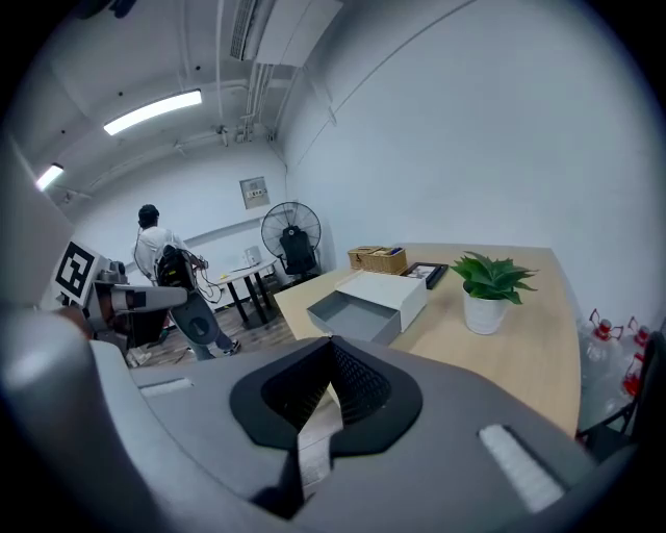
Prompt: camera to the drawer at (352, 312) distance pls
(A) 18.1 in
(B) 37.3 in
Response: (A) 18.1 in

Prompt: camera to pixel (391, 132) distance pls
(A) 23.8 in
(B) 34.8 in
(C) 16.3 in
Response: (B) 34.8 in

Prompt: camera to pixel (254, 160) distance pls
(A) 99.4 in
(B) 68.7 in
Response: (A) 99.4 in

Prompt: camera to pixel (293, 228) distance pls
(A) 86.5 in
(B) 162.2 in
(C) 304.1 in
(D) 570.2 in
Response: (A) 86.5 in

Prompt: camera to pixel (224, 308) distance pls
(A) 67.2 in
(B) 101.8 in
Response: (B) 101.8 in

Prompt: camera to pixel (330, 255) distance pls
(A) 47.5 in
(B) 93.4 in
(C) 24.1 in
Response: (B) 93.4 in

